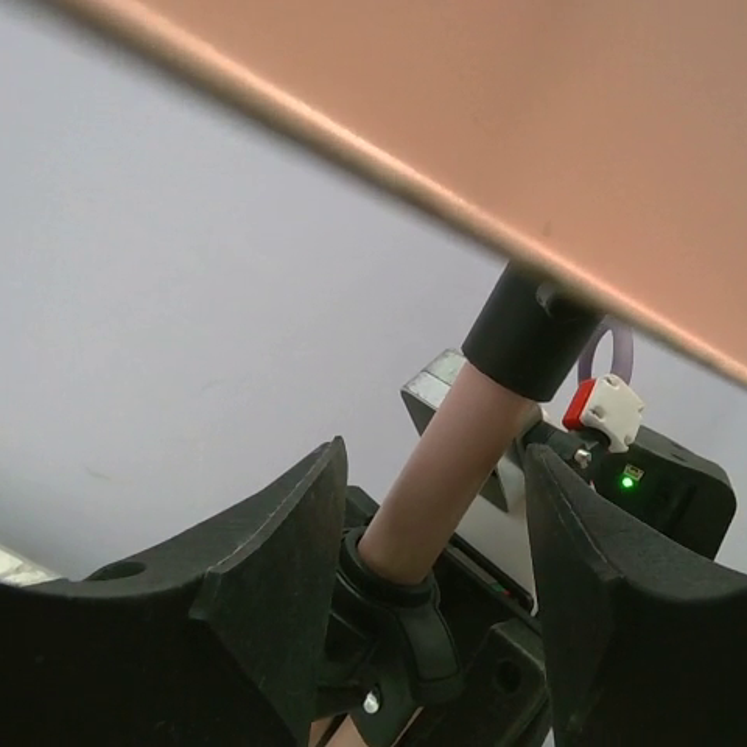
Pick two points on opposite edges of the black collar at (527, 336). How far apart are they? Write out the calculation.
True span ≈ 2.6 cm
Endpoints: (481, 310), (573, 362)
Apparent span = √((573 - 481)² + (362 - 310)²) = 106 px
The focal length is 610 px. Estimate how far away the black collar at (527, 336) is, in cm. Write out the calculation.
Distance = focal length × true span / apparent span = 610 × 2.6 / 106 = 15.0 cm
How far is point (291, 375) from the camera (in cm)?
50.3
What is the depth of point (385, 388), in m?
0.502
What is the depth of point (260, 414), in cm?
51.2
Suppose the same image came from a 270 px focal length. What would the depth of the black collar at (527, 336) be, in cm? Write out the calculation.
Distance = focal length × true span / apparent span = 270 × 2.6 / 106 = 6.6 cm
